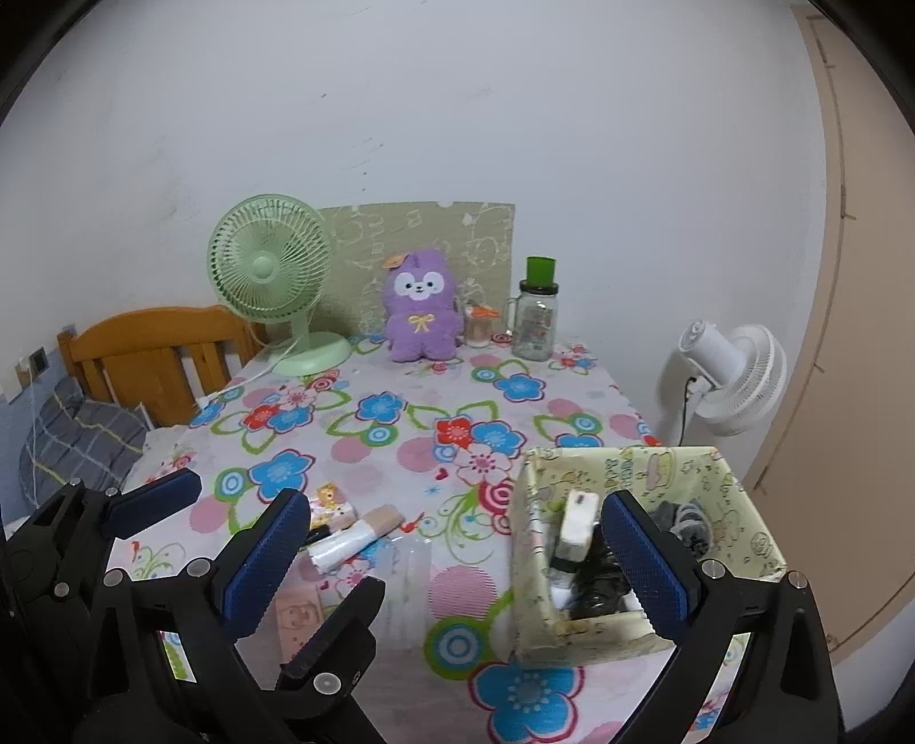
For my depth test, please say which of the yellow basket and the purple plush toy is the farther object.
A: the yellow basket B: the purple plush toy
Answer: B
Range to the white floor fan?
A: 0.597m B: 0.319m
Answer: A
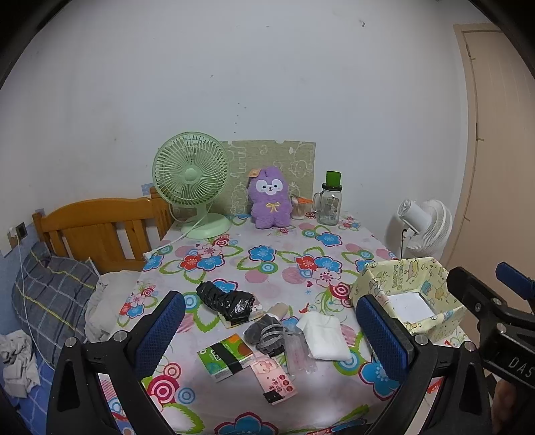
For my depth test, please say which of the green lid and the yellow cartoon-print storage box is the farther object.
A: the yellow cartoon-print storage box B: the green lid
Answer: B
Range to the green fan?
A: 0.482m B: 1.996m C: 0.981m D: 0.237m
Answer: A
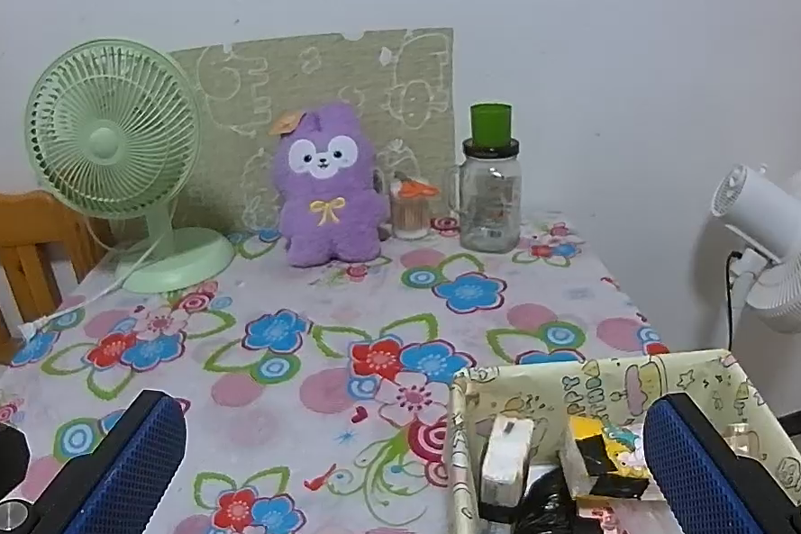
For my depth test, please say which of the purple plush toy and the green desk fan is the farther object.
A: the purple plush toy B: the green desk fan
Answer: A
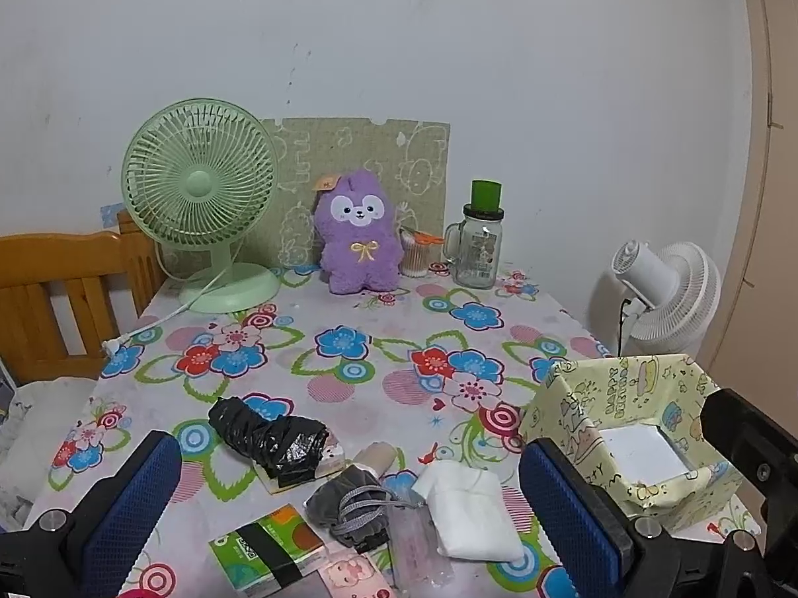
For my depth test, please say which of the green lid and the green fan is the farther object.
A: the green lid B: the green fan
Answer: A
